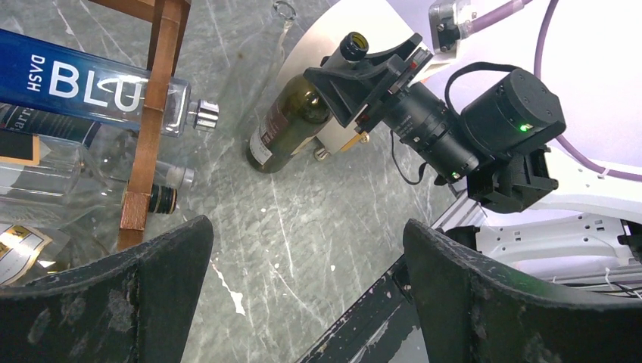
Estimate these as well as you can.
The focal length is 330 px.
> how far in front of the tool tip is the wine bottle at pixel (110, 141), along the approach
Something like 0.199 m.
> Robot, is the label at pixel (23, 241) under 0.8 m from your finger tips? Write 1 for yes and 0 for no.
1
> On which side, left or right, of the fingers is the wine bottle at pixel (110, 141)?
For the wine bottle at pixel (110, 141), it's left.
